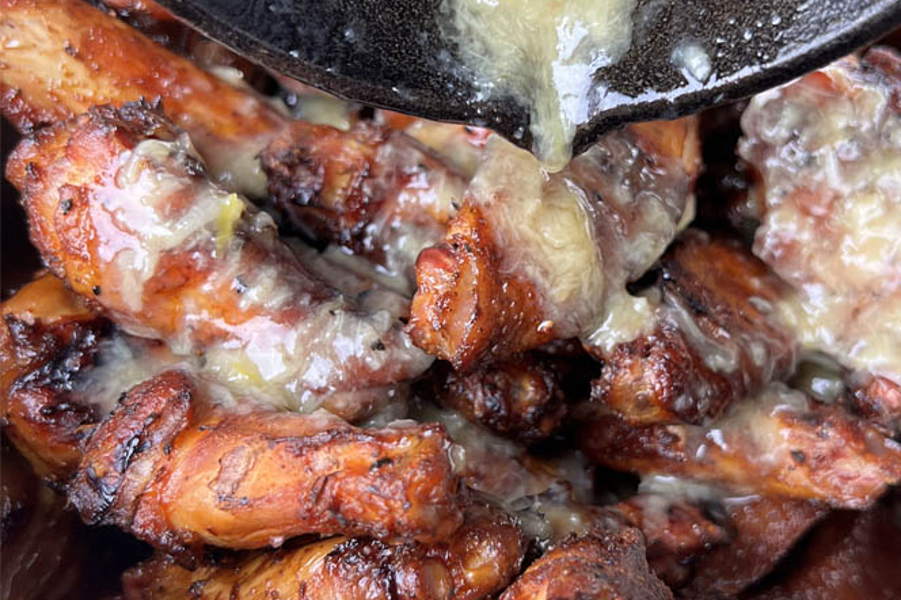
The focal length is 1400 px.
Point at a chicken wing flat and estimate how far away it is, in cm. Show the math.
Position in the image: (200, 264)
Edge pixels: (25, 141), (387, 394)
Size in the image = √((387 - 25)² + (394 - 141)²) = 442 px
Physical size ≈ 8.3 cm
Depth = focal length × physical size / size in the image = 1400 × 8.3 / 442 = 26.3 cm
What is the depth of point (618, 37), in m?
0.243
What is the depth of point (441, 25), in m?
0.246
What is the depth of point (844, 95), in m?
0.291
